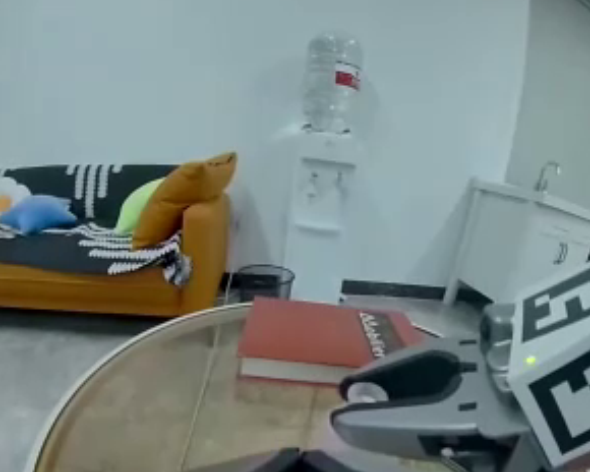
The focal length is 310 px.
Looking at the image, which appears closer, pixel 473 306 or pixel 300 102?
pixel 300 102

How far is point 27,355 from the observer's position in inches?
35.61

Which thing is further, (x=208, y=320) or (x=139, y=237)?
(x=139, y=237)

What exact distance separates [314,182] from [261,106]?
52.4 cm

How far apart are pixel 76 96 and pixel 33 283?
106.4 cm

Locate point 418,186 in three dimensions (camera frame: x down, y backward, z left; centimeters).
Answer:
(-30.8, -174.8, -71.2)

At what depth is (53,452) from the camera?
18.8 centimetres

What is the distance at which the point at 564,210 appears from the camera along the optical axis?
1.276m

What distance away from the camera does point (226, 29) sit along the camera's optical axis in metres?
1.460

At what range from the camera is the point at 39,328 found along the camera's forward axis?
3.538ft

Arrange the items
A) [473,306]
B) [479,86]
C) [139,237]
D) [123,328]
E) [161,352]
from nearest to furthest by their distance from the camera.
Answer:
[161,352] → [139,237] → [123,328] → [479,86] → [473,306]

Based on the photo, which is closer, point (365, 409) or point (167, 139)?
point (365, 409)

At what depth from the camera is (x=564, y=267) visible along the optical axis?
4.590 feet

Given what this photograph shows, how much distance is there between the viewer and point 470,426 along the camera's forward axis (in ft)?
0.462

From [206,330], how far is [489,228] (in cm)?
172.8

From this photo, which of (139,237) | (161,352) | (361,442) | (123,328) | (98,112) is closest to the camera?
(361,442)

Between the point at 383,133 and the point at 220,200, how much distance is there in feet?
3.228

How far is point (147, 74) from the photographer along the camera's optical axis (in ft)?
4.789

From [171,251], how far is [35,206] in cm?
83.7

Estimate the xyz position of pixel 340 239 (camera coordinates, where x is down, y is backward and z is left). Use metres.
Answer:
(0.011, -1.442, -0.215)

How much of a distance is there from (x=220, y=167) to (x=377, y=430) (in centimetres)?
102.7

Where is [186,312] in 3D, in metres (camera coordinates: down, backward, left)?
(0.261, -1.029, 0.389)

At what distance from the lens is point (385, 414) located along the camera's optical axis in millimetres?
178
